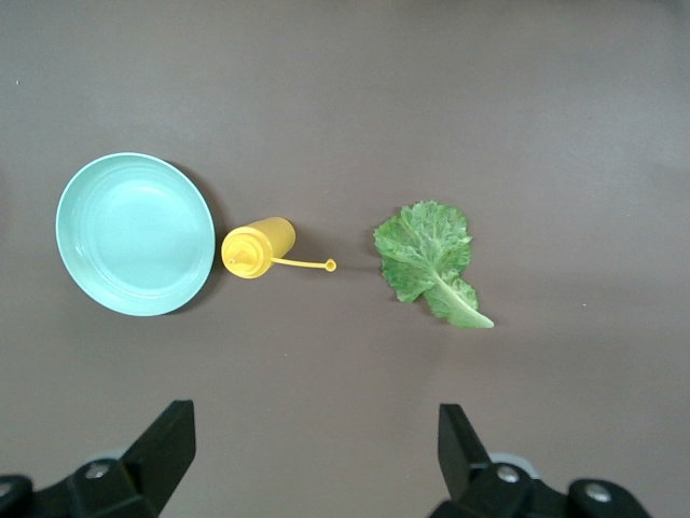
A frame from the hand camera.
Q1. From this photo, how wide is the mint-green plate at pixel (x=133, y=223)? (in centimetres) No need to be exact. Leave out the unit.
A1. 20

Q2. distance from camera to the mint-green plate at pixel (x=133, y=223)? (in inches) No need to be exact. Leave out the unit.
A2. 20

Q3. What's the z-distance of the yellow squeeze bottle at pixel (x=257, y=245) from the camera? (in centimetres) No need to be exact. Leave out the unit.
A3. 37

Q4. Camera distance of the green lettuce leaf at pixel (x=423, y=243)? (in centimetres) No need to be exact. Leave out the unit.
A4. 49

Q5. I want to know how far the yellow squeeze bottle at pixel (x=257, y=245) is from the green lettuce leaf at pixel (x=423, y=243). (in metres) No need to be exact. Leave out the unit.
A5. 0.21

